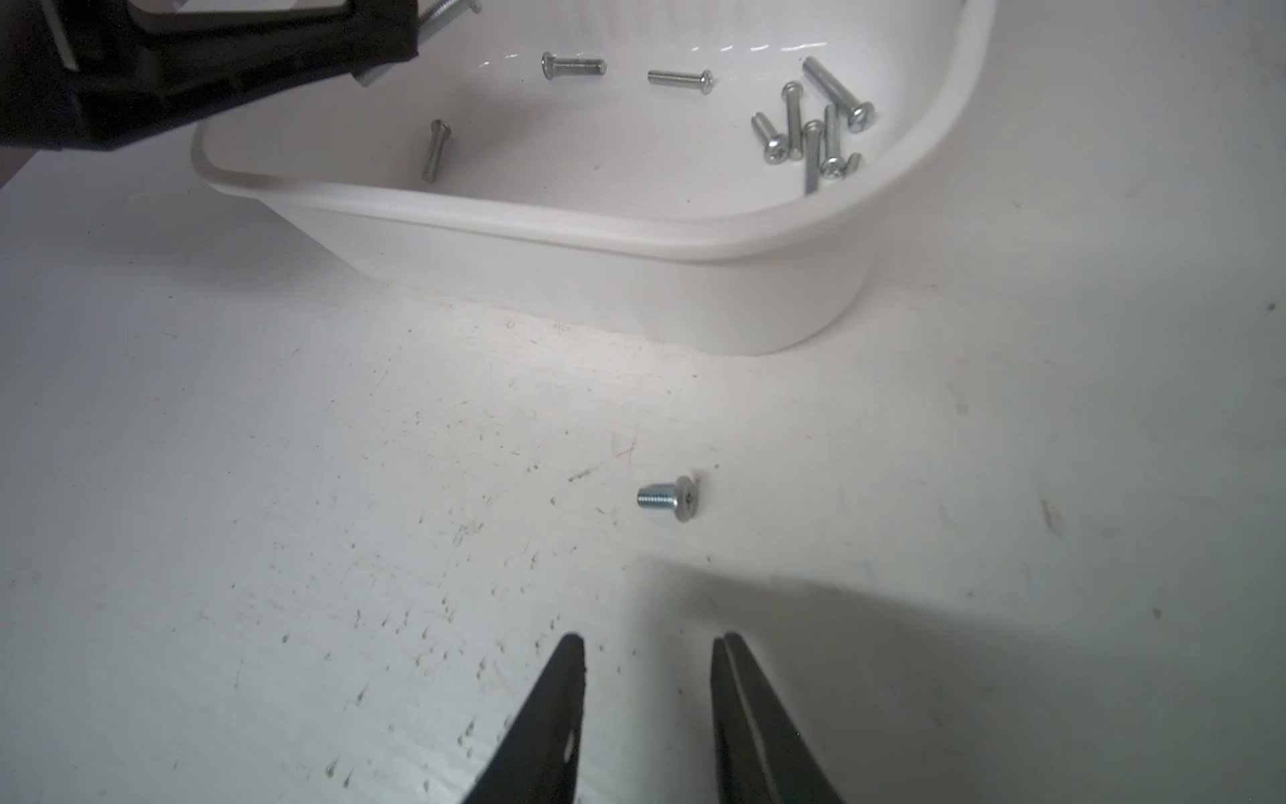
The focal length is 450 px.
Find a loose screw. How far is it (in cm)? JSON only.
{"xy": [669, 500], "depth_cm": 13.2}
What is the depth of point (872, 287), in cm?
14.6
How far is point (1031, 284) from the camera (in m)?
0.137
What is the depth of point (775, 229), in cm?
8.4
